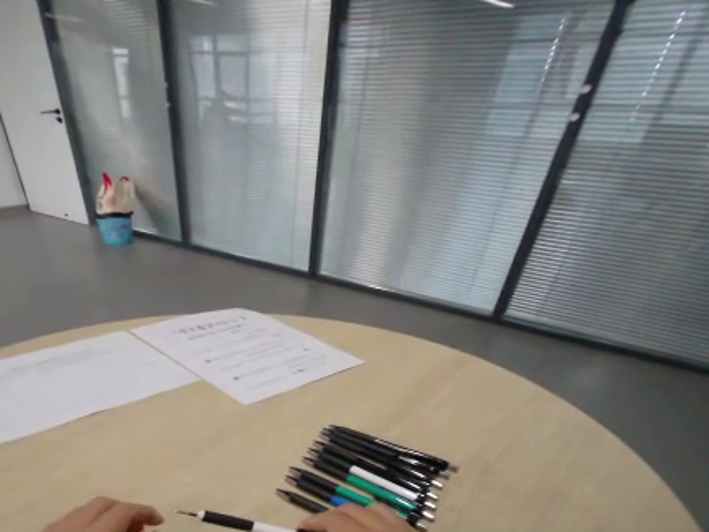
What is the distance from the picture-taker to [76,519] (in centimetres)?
28.1

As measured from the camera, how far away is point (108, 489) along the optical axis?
391 millimetres

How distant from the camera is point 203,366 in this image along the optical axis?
0.653 m

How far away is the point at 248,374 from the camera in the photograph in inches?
25.26

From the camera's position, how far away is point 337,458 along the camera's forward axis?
0.482 meters

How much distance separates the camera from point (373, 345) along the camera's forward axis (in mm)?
795

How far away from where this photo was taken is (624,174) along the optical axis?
4.348 meters

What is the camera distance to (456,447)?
1.718 feet

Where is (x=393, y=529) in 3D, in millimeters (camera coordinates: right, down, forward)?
(31, 229, 306)

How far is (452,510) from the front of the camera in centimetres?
42.4
